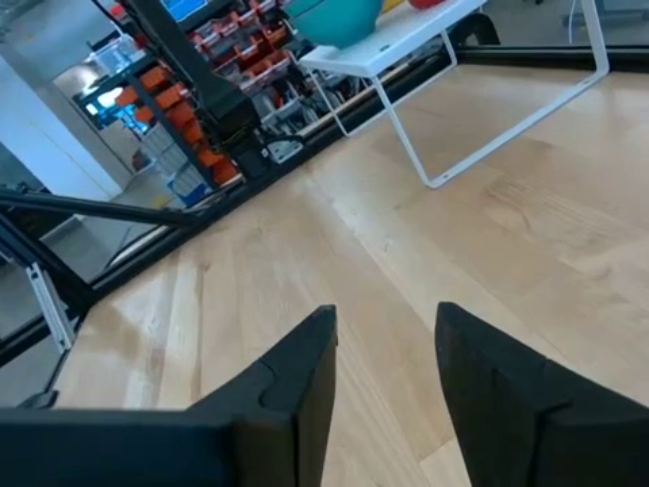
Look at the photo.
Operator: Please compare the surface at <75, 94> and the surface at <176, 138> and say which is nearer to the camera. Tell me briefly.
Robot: The surface at <176, 138> is the nearer one.
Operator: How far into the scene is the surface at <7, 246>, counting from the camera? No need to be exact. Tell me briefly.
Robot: 0.7 metres from the camera.
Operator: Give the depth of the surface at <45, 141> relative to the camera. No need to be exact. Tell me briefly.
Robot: Close to 4.8 metres.
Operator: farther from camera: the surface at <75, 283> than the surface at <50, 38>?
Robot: Nope.
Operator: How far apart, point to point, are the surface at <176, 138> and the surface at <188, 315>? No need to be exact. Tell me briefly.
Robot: approx 2.5 metres
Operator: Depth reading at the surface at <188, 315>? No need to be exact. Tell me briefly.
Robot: The camera is 0.5 metres from the surface at <188, 315>.
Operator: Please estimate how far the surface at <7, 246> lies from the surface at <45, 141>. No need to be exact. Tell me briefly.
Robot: Roughly 4.9 metres.
